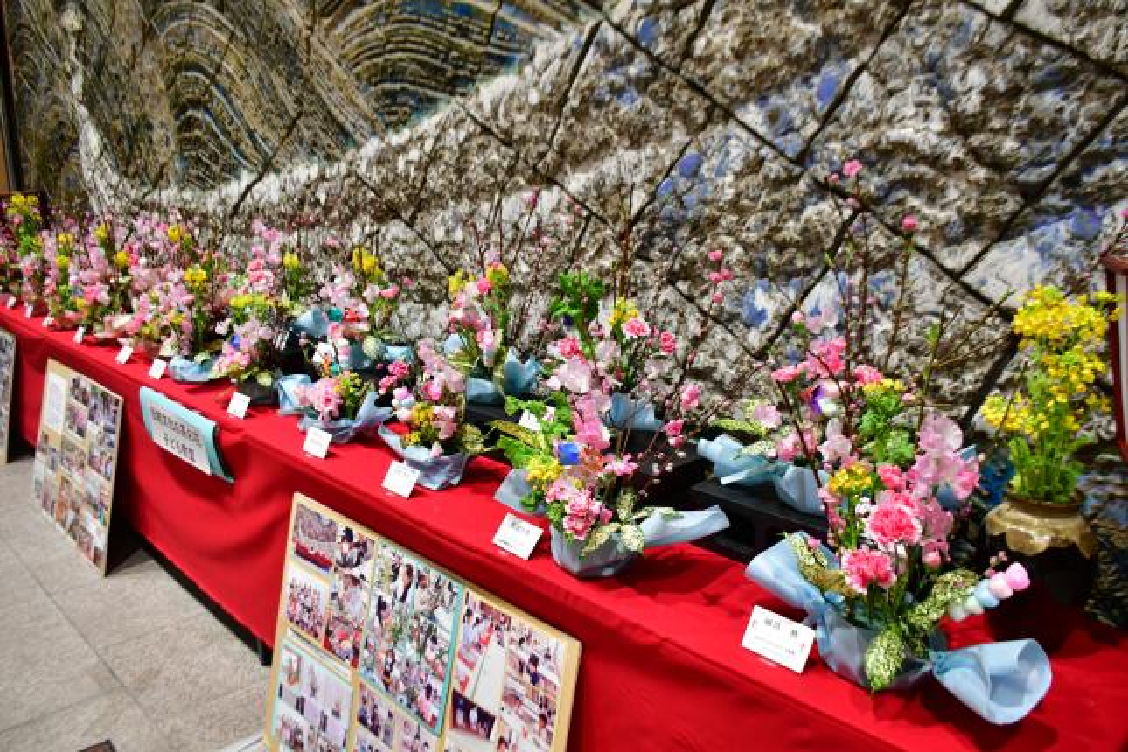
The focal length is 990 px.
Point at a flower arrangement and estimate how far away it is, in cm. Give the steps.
Pixel: (1053, 390)
Opposite edges: (1034, 501), (1069, 296)
Size in the image = √((1069 − 1034)² + (501 − 296)²) = 208 px
Physical size ≈ 33.9 cm
Distance from the camera = focal length × physical size / size in the image = 990 × 33.9 / 208 = 161.4 cm
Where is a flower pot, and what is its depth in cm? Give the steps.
Pixel: (1046, 565)
Opposite edges: (1043, 502), (1046, 649)
Size in the image = √((1046 − 1043)² + (649 − 502)²) = 147 px
Physical size ≈ 24.1 cm
Distance from the camera = focal length × physical size / size in the image = 990 × 24.1 / 147 = 162.3 cm
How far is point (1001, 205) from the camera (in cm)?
195.5
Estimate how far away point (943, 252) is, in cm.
204.5
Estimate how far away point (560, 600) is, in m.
1.853
